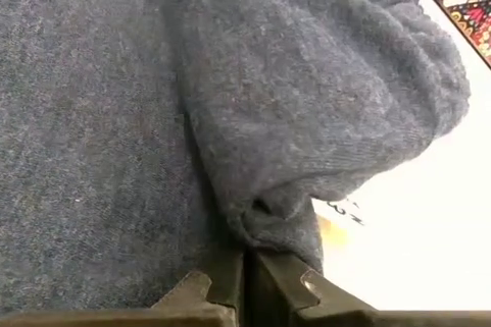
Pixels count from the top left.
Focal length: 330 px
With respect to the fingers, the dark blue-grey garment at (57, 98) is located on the left.
